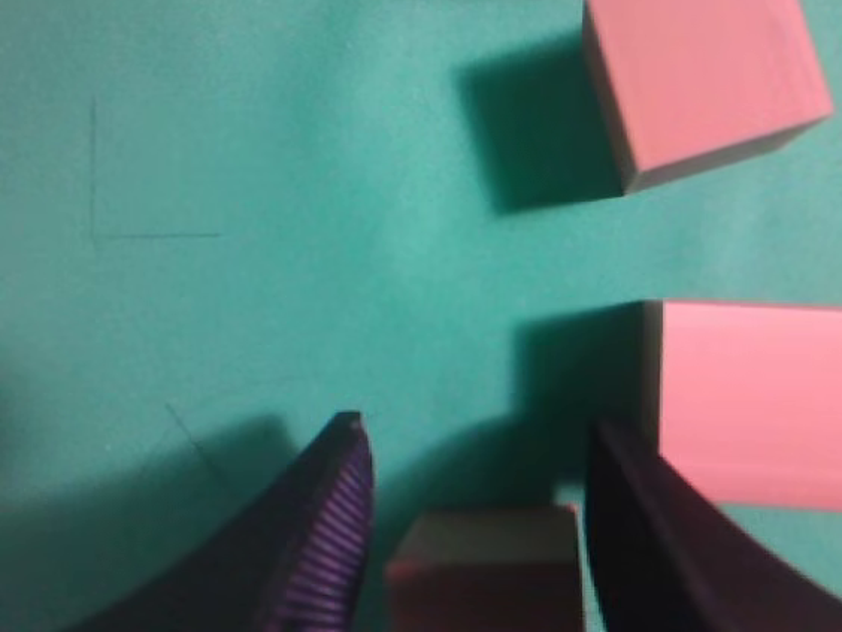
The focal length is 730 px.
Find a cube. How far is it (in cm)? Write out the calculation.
Location: (487, 564)
Opposite edges: (387, 579), (579, 567)
Apparent span = sqrt((579 - 387)^2 + (579 - 567)^2) = 192 px
Actual span: about 2.8 cm
Depth = focal length * actual span / apparent span = 730 * 2.8 / 192 = 10.6 cm
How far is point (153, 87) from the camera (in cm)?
15.3
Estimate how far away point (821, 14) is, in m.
0.139
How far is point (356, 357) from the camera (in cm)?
14.5
